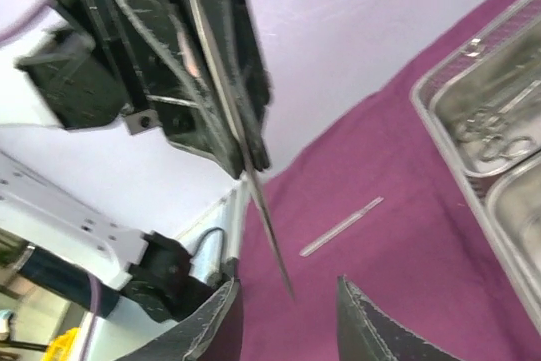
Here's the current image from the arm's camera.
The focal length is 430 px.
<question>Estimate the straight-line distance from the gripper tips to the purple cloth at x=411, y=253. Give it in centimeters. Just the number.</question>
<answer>28.8</answer>
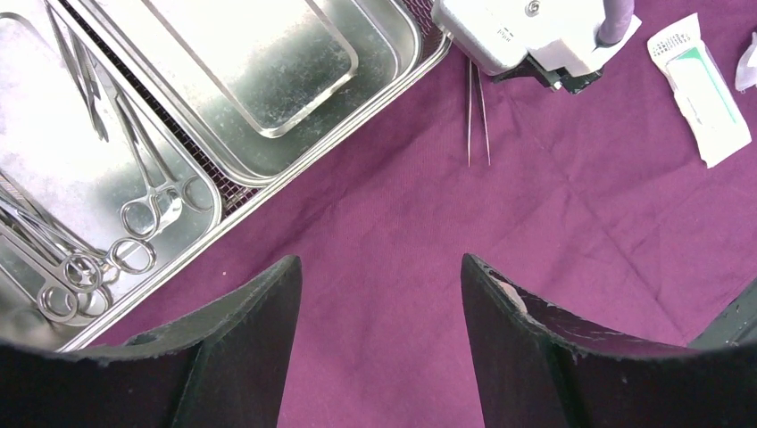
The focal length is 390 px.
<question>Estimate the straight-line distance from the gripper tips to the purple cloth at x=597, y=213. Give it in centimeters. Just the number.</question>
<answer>25.7</answer>
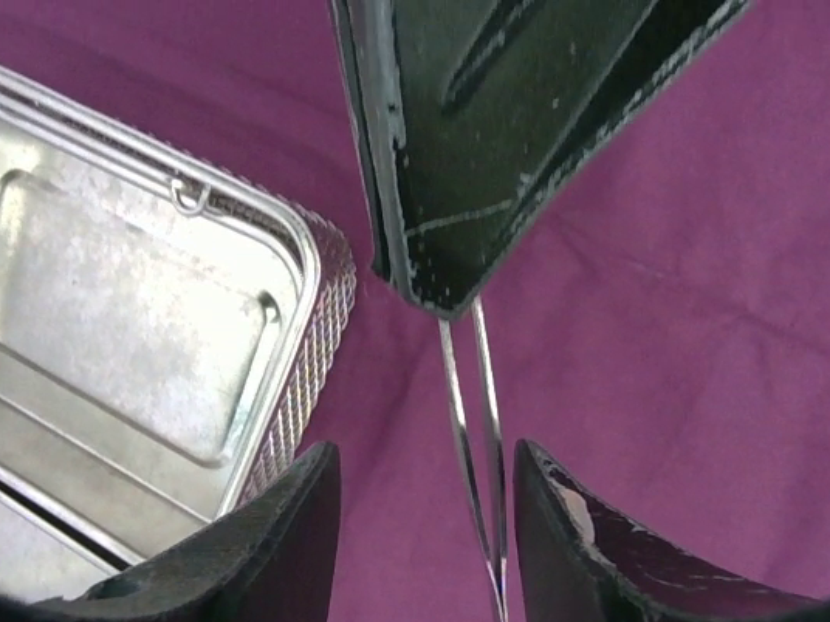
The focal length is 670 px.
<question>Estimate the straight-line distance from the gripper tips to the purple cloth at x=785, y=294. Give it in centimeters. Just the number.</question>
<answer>17.5</answer>
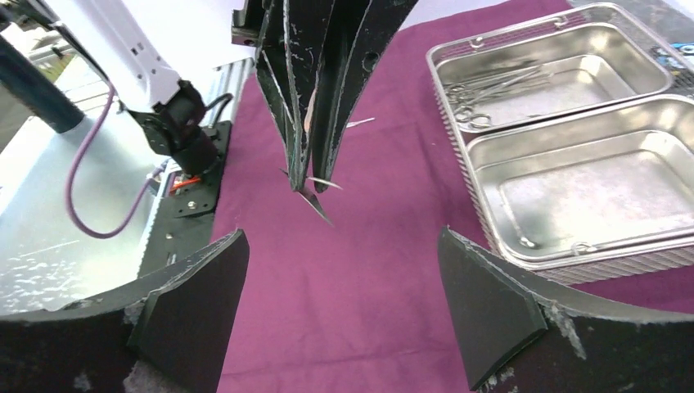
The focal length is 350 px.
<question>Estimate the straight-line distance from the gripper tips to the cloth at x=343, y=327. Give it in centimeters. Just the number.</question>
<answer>23.9</answer>
